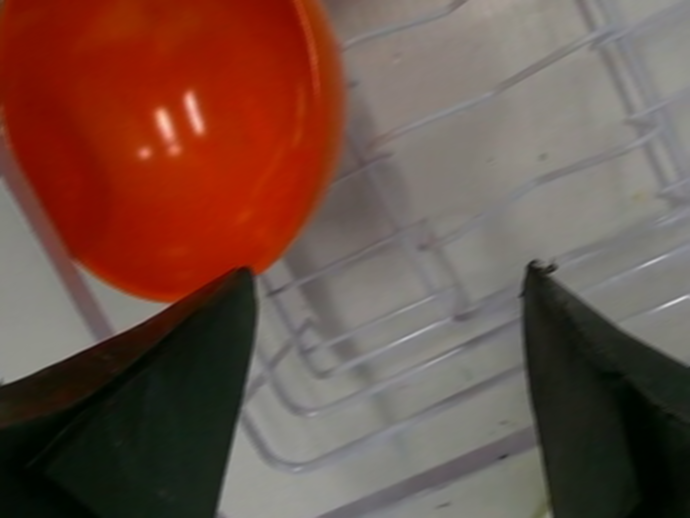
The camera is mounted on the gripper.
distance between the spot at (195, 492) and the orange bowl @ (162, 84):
5.2 inches.
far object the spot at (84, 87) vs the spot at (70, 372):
The spot at (84, 87).
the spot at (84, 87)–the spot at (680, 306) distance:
9.8 inches.
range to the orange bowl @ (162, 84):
8.2 inches.
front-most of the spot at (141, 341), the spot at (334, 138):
The spot at (141, 341).
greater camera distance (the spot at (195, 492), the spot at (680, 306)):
The spot at (680, 306).
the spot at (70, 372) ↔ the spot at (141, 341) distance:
0.5 inches.
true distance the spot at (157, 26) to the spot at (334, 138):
2.8 inches.
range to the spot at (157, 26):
8.0 inches.
